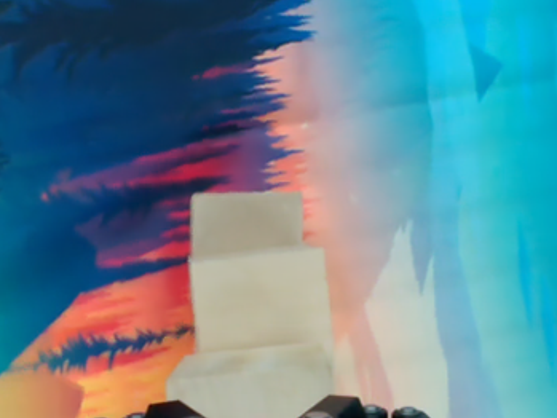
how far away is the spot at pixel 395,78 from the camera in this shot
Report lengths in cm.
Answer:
45.8 cm
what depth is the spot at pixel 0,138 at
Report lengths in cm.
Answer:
41.8 cm
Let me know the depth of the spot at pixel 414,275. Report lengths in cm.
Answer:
45.5 cm
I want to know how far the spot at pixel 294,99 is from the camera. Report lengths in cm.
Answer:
44.7 cm
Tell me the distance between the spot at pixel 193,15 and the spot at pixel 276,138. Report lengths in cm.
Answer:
8.9 cm
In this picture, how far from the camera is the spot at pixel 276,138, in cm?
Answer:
44.4 cm
